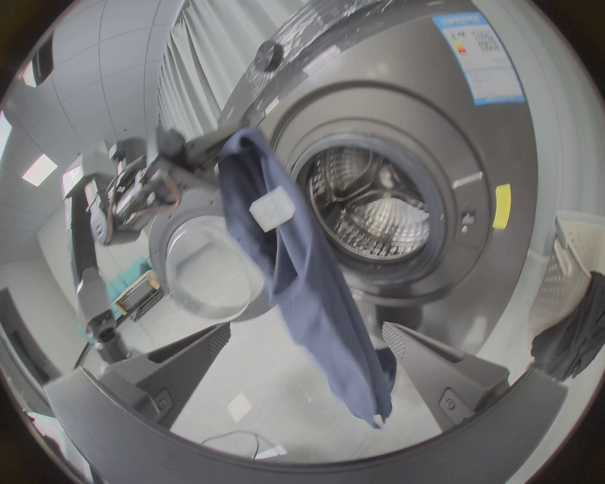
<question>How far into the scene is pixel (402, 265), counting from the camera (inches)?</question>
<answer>Around 12.0 in.</answer>
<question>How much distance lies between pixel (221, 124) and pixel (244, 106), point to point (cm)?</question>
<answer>13.3 cm</answer>
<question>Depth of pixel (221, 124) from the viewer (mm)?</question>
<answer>I'd say 358 mm.</answer>
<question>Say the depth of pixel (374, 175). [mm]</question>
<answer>Approximately 487 mm.</answer>
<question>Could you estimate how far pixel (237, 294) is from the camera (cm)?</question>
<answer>Around 47.2 cm.</answer>
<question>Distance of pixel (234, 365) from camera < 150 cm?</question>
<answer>Yes</answer>
